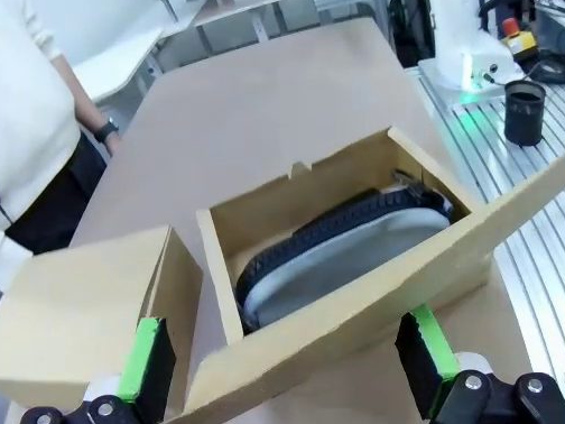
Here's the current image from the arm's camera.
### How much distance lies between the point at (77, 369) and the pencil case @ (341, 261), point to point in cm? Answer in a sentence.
distance from the point at (77, 369) to the pencil case @ (341, 261) is roughly 25.0 cm

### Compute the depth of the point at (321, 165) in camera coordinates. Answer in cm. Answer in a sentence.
The picture puts the point at (321, 165) at a depth of 46.2 cm.

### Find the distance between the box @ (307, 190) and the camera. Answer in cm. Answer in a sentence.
The box @ (307, 190) lies at roughly 47.2 cm from the camera.

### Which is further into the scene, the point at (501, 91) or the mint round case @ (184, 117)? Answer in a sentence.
I can't see the mint round case here.

